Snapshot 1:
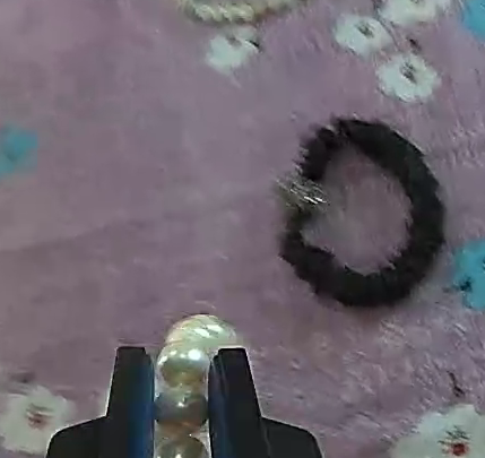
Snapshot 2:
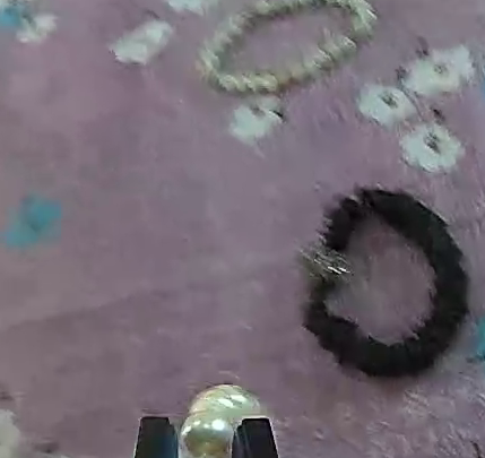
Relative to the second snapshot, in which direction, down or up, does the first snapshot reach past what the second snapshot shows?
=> Down
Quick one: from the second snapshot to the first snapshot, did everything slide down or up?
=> Up
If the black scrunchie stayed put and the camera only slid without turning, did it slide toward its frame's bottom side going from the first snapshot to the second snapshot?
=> No
